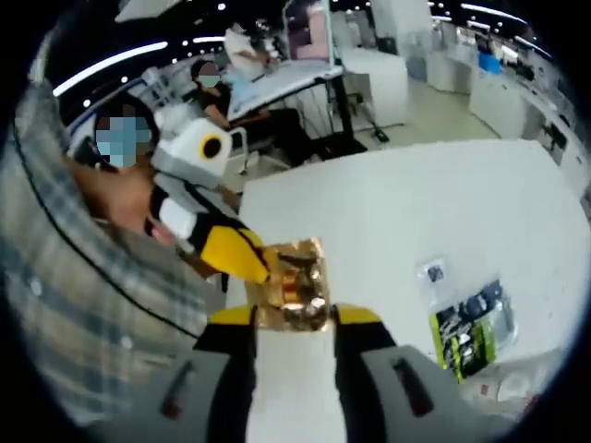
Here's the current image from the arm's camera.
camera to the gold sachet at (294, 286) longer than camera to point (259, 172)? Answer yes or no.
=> No
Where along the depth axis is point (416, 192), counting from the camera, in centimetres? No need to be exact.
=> Approx. 30 cm
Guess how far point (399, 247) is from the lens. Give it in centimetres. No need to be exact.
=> Approx. 26 cm
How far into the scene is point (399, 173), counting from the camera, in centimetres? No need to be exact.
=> Approx. 34 cm
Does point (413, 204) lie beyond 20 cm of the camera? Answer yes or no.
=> Yes
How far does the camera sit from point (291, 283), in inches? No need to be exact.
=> Approx. 5 in
